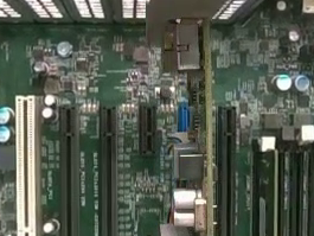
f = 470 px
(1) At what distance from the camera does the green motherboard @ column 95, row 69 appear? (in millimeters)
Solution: 248 millimeters
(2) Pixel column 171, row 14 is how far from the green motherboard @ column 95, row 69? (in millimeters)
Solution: 128 millimeters
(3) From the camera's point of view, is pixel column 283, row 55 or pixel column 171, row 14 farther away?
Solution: pixel column 283, row 55
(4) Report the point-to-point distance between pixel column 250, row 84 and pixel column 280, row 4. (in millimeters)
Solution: 44 millimeters
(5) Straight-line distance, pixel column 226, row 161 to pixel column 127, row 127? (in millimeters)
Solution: 55 millimeters
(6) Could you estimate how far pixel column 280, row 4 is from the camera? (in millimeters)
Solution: 242 millimeters
